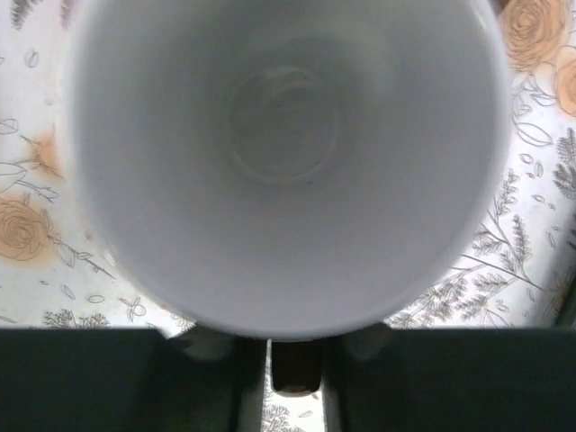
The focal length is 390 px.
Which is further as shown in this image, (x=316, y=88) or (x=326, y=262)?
(x=316, y=88)

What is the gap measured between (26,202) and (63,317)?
0.182ft

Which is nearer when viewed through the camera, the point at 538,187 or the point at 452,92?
the point at 452,92

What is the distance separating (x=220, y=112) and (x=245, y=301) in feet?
0.23

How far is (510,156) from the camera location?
180 millimetres

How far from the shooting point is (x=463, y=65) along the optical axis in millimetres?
86

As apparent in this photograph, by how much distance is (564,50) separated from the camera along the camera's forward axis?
0.561ft

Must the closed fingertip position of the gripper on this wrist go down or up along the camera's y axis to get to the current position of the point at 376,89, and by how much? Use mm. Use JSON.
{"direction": "up", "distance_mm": 56}

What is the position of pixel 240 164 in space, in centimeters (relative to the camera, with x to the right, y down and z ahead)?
(-1.6, -1.8, 13.7)

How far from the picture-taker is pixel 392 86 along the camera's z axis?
104mm

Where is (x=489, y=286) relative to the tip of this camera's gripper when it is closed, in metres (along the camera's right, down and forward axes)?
(0.101, 0.016, 0.046)

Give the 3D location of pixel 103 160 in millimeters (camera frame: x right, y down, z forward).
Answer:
(-41, -12, 86)

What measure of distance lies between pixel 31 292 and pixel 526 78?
246 millimetres

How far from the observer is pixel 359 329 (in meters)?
0.08

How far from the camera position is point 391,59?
0.10 m

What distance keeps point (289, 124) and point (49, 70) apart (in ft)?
0.34

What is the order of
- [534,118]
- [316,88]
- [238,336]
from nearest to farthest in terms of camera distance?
[238,336]
[316,88]
[534,118]

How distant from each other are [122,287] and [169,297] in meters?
0.11

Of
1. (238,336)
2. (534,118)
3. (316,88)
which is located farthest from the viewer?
(534,118)

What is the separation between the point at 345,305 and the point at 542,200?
15.7 cm

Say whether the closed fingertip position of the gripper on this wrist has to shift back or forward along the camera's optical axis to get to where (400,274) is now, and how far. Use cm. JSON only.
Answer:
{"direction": "back", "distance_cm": 6.6}

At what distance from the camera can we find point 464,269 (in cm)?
19.2

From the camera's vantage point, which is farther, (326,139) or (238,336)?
(326,139)

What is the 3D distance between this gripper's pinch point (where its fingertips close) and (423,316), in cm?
8.7

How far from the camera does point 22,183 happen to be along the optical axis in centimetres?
16.8

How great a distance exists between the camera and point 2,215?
0.559ft

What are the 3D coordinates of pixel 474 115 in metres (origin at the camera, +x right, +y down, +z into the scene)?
(0.042, -0.022, 0.085)
